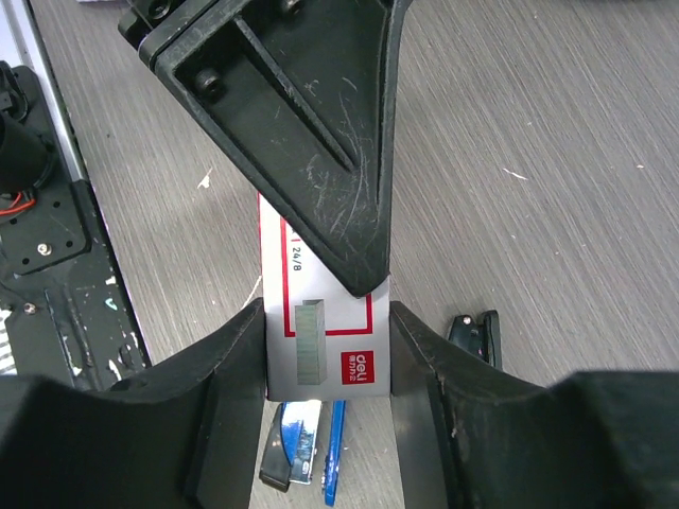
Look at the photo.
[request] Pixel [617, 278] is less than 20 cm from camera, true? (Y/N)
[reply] N
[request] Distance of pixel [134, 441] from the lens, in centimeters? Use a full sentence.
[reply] Looking through the camera, pixel [134, 441] is about 5.2 cm away.
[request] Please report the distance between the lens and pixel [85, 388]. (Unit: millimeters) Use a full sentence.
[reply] Pixel [85, 388] lies at roughly 353 mm from the camera.
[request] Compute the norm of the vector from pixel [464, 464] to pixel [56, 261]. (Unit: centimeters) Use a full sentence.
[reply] The Euclidean distance from pixel [464, 464] to pixel [56, 261] measures 40.5 cm.
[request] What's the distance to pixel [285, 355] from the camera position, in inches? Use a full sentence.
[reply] From where the picture was taken, pixel [285, 355] is about 5.2 in away.
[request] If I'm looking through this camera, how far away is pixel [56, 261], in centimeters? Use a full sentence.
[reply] In camera coordinates, pixel [56, 261] has a depth of 36.7 cm.
